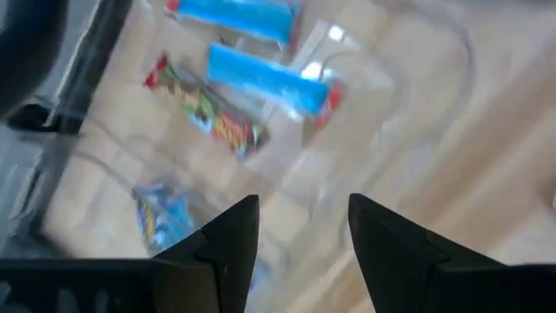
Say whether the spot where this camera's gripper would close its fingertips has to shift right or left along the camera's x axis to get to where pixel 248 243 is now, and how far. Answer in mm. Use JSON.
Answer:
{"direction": "left", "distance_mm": 20}

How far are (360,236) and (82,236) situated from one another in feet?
1.253

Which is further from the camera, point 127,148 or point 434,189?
point 127,148

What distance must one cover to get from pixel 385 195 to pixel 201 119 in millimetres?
178

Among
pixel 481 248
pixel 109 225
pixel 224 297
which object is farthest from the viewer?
pixel 109 225

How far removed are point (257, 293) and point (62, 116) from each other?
290 millimetres

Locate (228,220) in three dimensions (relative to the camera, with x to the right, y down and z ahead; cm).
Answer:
(-1.5, 1.8, 8.1)

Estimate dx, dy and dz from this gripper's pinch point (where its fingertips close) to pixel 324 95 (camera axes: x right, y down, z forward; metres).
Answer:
(0.026, -0.071, 0.118)

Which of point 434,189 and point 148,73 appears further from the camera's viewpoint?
point 148,73

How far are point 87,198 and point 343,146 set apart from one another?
306 mm

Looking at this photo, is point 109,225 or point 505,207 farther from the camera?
point 109,225

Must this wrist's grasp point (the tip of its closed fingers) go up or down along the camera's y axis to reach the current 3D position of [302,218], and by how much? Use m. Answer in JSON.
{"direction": "down", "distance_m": 0.038}

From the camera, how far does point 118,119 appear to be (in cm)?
30.5

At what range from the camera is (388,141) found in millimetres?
238

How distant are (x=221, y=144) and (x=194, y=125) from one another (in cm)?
3.5

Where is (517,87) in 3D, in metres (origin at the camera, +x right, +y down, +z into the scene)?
(0.177, -0.054, 0.207)

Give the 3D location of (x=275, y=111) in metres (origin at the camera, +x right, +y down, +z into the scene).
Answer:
(-0.004, -0.044, 0.258)

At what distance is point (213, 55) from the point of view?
24.3 cm

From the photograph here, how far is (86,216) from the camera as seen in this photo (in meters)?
0.341

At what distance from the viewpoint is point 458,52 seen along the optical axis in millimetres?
213

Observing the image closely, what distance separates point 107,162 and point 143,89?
0.098 meters

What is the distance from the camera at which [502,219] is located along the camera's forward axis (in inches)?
8.86

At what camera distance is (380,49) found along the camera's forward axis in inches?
8.94

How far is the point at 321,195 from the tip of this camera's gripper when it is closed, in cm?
15.5

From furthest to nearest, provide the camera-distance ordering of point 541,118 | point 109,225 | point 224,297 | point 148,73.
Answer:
point 109,225, point 148,73, point 541,118, point 224,297

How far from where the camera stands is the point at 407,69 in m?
0.224

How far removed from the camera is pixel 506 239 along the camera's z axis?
22.7cm
